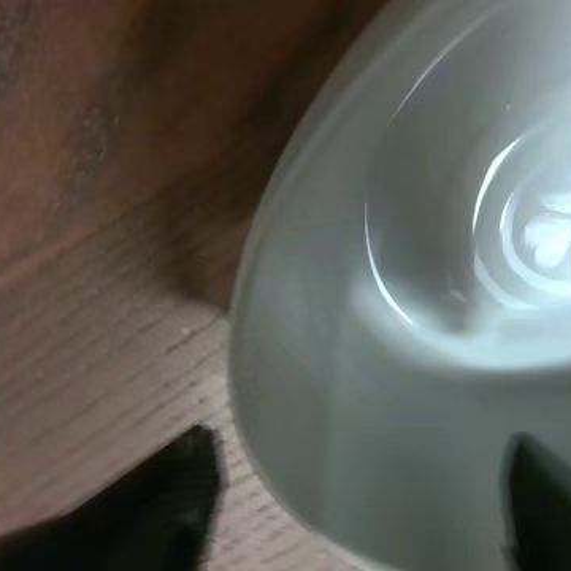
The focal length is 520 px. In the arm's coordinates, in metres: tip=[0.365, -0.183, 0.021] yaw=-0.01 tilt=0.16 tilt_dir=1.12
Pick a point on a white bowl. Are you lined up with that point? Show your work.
White bowl: pixel (557, 262)
Where the gripper would land: (347, 387)
Error right in the picture: about 0.048 m
Error up in the picture: about 0.031 m
Picture right, in the arm's axes = (cos(yaw), sin(yaw)) = (cos(-0.01), sin(-0.01)) = (1.000, -0.010)
Picture up, in the arm's axes = (-sin(yaw), cos(yaw)) = (0.010, 1.000)
Move = error right * picture right + error up * picture up = 0.048 * (1.000, -0.010) + 0.031 * (0.010, 1.000) = (0.048, 0.031) m
Target = tip + move = (0.365, -0.183) + (0.048, 0.031) = (0.413, -0.152) m
Distance to move = sqrt(0.048^2 + 0.031^2) = 0.057 m
Lined up (within 0.02 m)? 0.057 >= 0.02, so no
